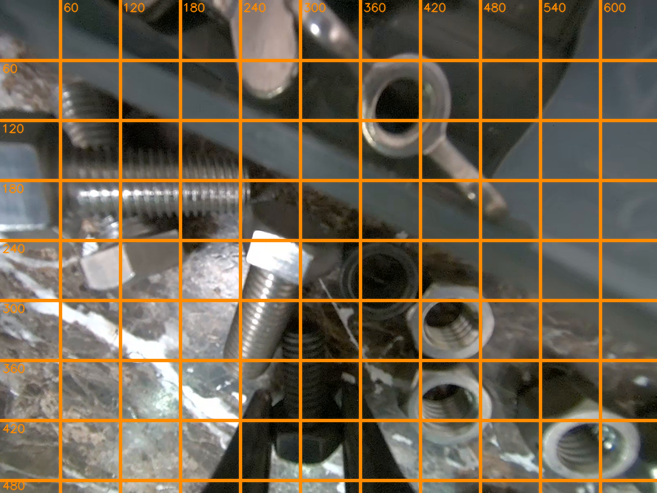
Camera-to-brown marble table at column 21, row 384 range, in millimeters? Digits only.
109
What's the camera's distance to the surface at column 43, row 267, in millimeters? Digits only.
94
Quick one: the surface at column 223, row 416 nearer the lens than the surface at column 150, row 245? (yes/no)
no
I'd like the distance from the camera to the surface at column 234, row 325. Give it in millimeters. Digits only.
80
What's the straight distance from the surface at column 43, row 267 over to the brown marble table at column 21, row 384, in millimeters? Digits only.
57
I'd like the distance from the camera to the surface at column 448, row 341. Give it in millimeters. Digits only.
82
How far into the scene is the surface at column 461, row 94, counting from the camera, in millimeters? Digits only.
70
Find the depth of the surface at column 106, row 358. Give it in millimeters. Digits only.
102
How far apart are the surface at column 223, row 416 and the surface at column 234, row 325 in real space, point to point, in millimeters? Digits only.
50
